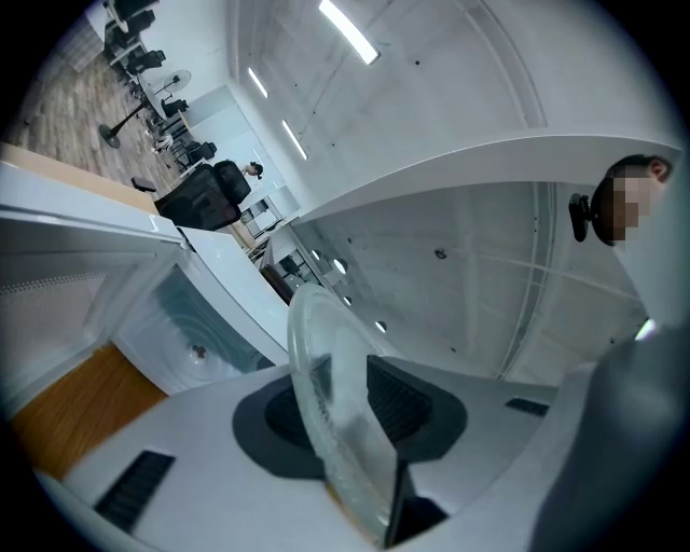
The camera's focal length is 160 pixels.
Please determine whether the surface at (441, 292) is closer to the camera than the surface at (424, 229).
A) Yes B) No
B)
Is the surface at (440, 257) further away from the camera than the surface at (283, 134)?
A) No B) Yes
A)
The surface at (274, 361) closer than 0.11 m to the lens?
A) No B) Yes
A)
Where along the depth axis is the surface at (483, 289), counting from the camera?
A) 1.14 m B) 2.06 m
B)
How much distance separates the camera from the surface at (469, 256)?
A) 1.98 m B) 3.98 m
A)
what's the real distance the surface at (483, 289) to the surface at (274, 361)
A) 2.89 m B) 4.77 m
A)
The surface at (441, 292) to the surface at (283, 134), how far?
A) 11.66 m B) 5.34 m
B)
